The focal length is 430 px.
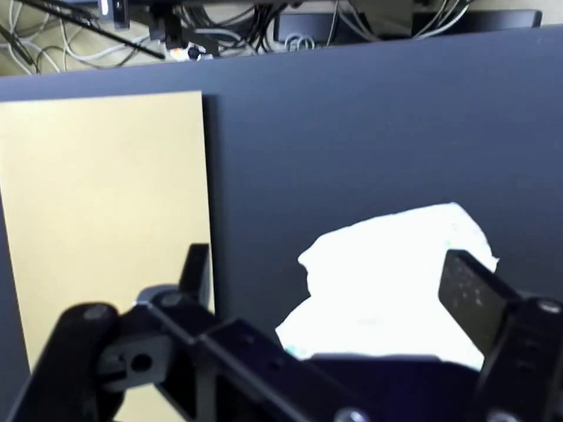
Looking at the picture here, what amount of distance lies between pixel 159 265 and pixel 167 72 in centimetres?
22.9

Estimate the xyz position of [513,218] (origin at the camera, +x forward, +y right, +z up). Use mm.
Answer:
(410, 209, -7)

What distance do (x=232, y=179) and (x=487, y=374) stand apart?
0.41m

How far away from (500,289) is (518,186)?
0.31m

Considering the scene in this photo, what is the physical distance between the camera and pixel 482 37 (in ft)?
1.28

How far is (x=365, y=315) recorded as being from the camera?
46.4 centimetres

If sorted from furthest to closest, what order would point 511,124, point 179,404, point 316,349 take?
point 316,349, point 511,124, point 179,404

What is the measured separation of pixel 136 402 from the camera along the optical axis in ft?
1.90

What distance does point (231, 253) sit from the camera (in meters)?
0.49

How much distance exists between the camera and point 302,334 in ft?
1.61

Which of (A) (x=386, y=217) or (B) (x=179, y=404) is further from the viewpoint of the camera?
(A) (x=386, y=217)

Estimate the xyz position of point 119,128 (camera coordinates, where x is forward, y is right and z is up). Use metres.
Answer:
(0.510, -0.197, 0.101)

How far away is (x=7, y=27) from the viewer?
5.726 feet

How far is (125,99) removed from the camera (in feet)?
1.65

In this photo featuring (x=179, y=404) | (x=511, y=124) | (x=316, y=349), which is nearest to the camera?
(x=179, y=404)

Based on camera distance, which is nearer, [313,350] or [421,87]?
[421,87]

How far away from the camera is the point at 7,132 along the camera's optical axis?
0.56 meters

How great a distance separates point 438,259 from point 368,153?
0.12 metres

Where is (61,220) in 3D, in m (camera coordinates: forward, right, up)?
(0.560, -0.297, -0.013)

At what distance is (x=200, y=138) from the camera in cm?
47.6

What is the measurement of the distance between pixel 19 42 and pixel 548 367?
85.01 inches

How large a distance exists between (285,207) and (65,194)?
30.5 centimetres

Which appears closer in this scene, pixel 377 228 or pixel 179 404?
pixel 179 404
